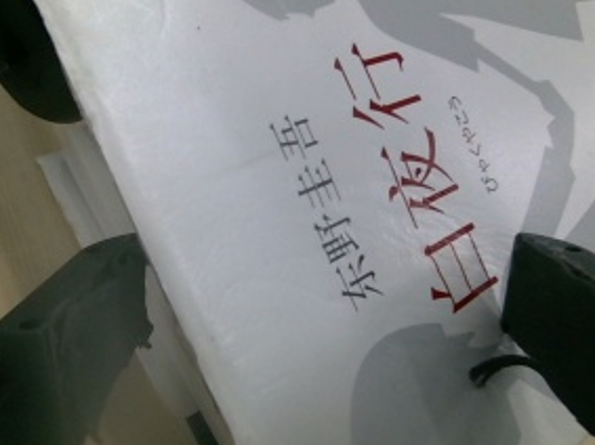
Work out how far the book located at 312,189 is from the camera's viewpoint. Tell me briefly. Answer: From the viewpoint of this photo, the book located at 312,189 is 0.083m away.
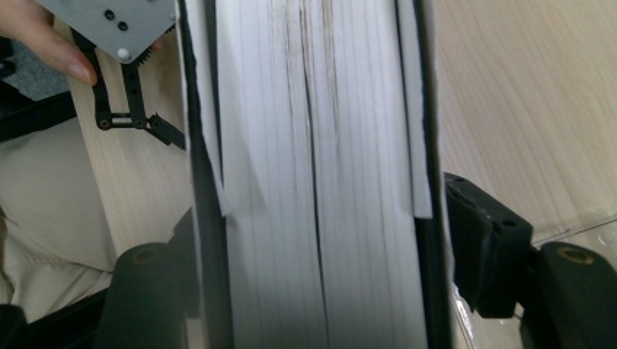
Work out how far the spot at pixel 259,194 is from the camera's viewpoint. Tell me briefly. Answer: From the viewpoint of this photo, the spot at pixel 259,194 is 0.067m away.
